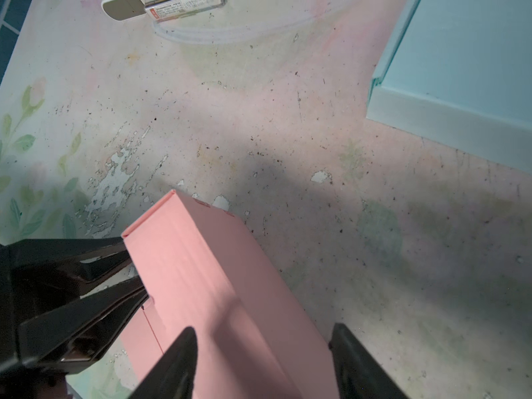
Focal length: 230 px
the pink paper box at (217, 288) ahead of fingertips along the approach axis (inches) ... 0.7
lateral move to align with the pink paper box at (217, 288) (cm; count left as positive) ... +2.0
